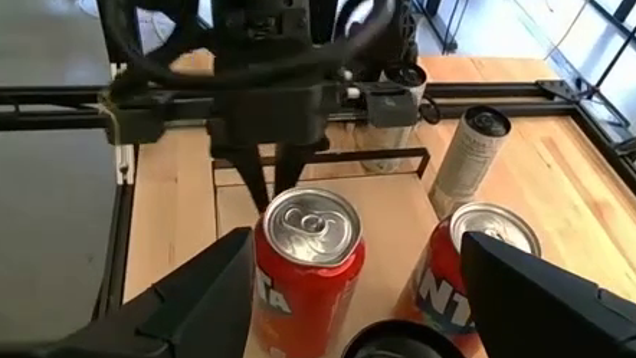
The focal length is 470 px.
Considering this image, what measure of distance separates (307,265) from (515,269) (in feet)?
0.538

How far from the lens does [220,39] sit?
25.7 centimetres

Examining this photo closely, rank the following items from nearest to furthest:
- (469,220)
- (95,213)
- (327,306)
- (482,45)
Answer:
(327,306) < (469,220) < (95,213) < (482,45)

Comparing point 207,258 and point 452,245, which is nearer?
point 207,258

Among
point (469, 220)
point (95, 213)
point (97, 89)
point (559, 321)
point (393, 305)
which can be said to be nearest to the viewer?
point (559, 321)

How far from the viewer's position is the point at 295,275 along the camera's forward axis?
0.776ft

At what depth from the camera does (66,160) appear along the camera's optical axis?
5.714 feet

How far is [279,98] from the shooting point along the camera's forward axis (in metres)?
0.226

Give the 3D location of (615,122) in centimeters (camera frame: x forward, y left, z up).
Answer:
(237.3, -154.5, 29.1)

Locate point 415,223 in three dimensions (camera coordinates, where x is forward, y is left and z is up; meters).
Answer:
(0.426, -0.089, -0.041)

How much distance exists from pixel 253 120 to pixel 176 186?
0.404m

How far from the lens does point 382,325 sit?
186 millimetres

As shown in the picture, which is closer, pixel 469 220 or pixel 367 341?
pixel 367 341

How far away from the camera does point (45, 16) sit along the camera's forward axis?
7.711ft

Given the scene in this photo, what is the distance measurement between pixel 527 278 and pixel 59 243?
5.504 feet

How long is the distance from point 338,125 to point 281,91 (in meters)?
0.497

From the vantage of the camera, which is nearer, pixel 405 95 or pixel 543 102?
pixel 405 95

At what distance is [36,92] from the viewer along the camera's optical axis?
661 millimetres

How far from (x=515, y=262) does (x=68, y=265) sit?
5.290 feet

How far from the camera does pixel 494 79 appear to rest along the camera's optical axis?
0.865 meters

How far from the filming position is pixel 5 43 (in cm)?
215.5

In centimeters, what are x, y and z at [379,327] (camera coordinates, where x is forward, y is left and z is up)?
(18.5, -2.4, -5.8)

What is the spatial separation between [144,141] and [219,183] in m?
0.156
